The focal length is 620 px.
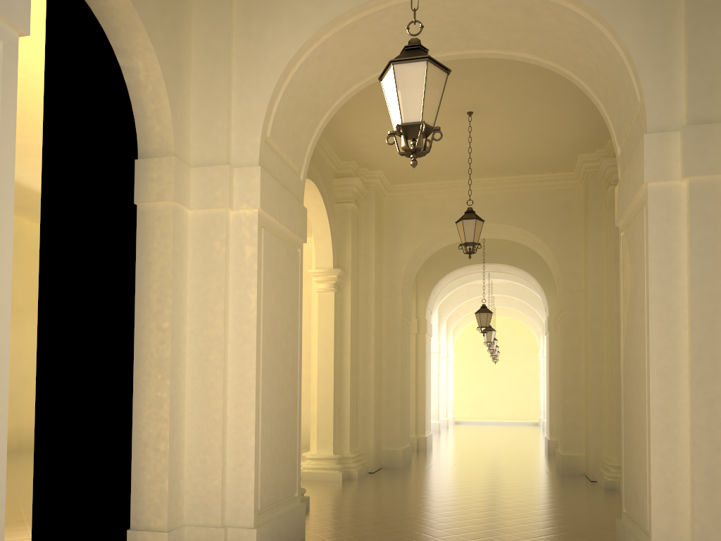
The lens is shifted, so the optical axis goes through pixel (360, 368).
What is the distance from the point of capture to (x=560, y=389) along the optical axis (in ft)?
46.0

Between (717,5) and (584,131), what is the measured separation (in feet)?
21.2

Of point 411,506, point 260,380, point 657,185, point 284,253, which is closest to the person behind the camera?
point 657,185

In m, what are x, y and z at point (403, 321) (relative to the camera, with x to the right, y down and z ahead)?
(1.03, -1.14, 14.90)

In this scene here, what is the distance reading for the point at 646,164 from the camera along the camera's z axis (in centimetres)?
530

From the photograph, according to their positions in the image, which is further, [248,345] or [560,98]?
[560,98]

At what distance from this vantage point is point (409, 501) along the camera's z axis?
9.91 m

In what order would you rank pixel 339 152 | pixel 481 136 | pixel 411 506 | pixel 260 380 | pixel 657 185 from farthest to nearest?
pixel 339 152 > pixel 481 136 > pixel 411 506 > pixel 260 380 > pixel 657 185

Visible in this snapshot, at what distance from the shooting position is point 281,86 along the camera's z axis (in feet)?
20.8

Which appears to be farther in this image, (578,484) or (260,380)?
(578,484)

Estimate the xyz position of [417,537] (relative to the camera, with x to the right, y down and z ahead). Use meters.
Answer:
(0.70, 2.04, 7.50)

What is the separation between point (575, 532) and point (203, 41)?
708cm

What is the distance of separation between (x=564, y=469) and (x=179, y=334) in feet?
32.7

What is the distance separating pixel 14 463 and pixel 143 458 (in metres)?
10.9

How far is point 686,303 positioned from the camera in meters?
5.21

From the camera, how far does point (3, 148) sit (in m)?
3.04

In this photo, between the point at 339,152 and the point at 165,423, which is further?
the point at 339,152

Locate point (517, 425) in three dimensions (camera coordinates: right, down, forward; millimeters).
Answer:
(8508, 3089, 33486)

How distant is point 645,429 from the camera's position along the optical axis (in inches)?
214

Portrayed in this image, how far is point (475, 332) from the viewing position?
1588 inches

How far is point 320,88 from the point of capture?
6871 millimetres

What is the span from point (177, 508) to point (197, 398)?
109 cm

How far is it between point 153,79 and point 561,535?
6.77 meters
